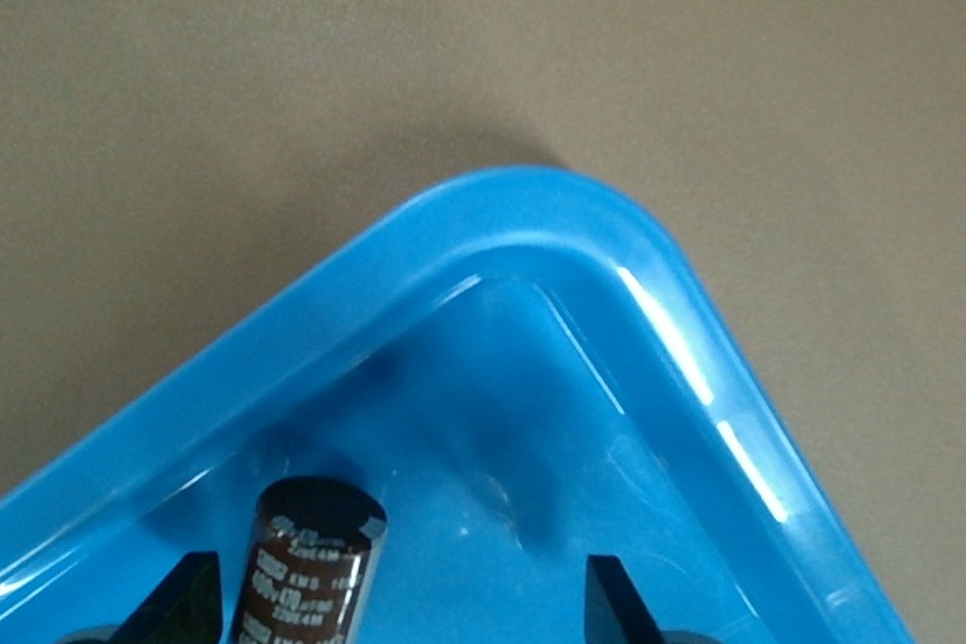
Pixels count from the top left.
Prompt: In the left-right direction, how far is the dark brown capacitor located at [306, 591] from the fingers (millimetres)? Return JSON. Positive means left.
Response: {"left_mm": 18}

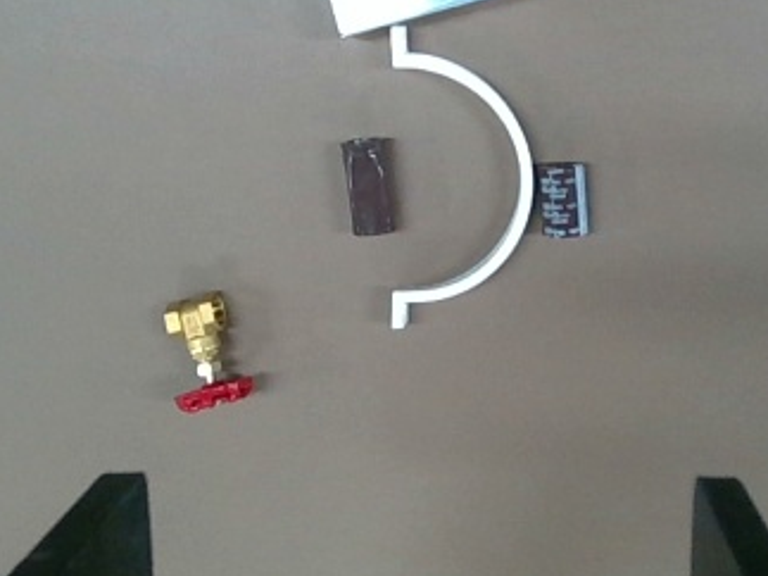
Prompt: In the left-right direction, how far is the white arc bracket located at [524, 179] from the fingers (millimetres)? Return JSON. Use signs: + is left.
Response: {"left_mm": -39}

